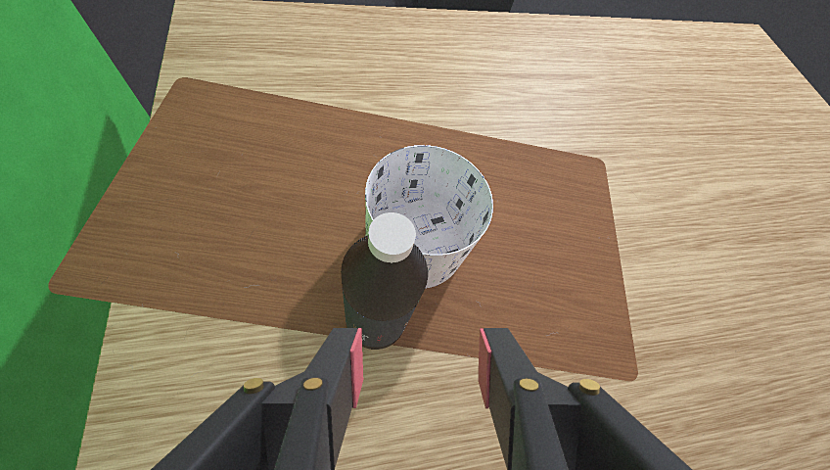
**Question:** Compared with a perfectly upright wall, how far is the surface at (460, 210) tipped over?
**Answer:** about 2°

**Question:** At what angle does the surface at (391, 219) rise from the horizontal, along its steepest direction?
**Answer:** about 0°

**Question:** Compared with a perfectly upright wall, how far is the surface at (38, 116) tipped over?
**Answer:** about 0°

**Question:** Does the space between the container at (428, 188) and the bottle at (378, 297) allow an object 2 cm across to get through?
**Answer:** no

